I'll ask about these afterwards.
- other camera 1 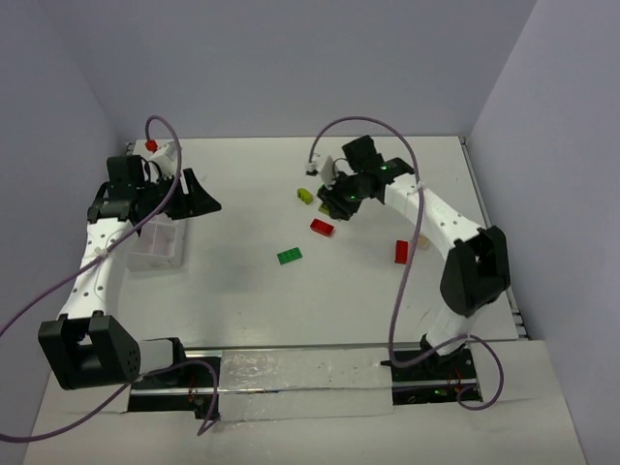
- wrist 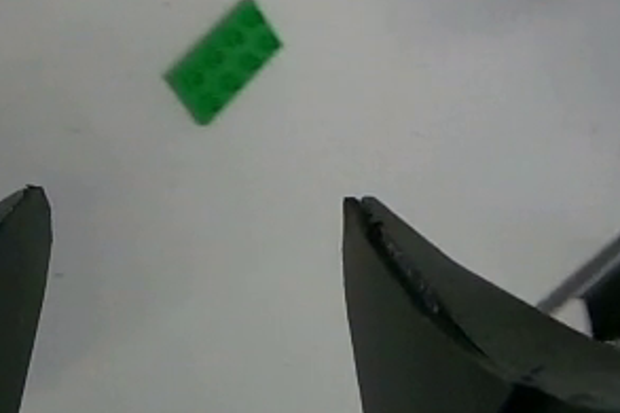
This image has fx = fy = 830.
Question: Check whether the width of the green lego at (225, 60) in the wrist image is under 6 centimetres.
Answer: yes

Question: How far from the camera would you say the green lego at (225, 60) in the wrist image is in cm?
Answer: 41.1 centimetres

